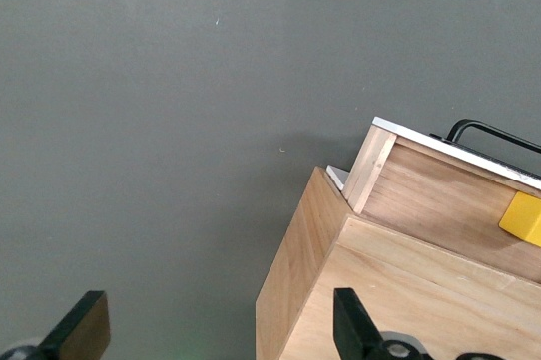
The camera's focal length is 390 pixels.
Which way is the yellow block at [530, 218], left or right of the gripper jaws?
Hmm, right.
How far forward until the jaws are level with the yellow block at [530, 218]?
That'd be 0.262 meters.
